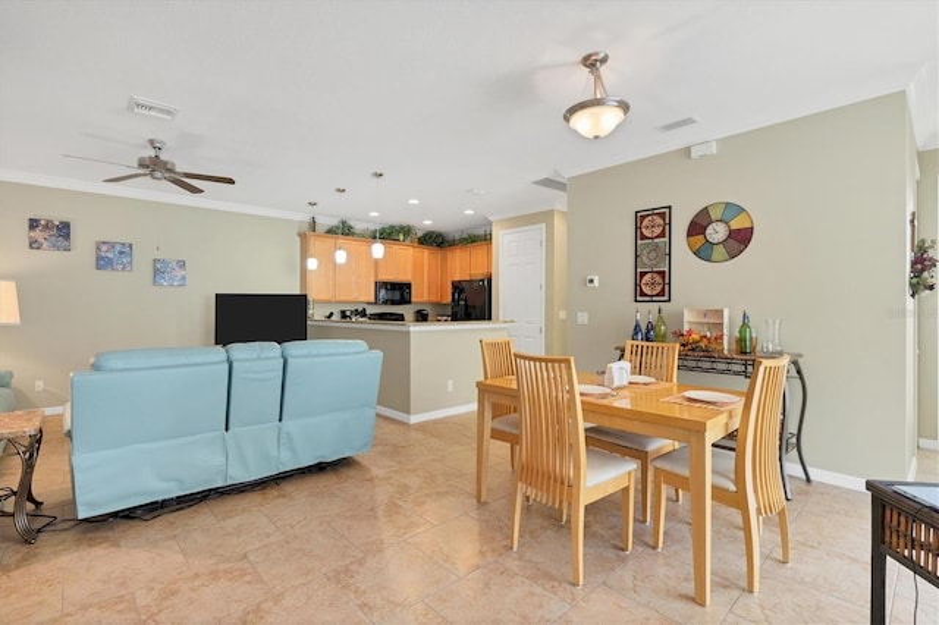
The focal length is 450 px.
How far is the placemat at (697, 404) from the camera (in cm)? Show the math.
Endpoints: (661, 401), (743, 404)
Real span ≈ 39.7 cm
Apparent span = sqrt((743 - 661)^2 + (404 - 401)^2) = 82 px
Distance from the camera = focal length * real span / apparent span = 450 * 39.7 / 82 = 217.9 cm
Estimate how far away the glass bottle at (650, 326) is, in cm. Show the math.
Endpoints: (650, 310), (650, 341)
Real span ≈ 26.5 cm
Apparent span = 341 - 310 = 31 px
Distance from the camera = focal length * real span / apparent span = 450 * 26.5 / 31 = 384.7 cm
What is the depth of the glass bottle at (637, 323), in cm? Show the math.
Endpoints: (639, 311), (634, 340)
Real span ≈ 25.5 cm
Apparent span = sqrt((639 - 634)^2 + (340 - 311)^2) = 29 px
Distance from the camera = focal length * real span / apparent span = 450 * 25.5 / 29 = 395.7 cm
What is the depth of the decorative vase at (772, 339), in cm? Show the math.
Endpoints: (768, 318), (771, 356)
Real span ≈ 27.2 cm
Apparent span = sqrt((771 - 768)^2 + (356 - 318)^2) = 38 px
Distance from the camera = focal length * real span / apparent span = 450 * 27.2 / 38 = 322.1 cm
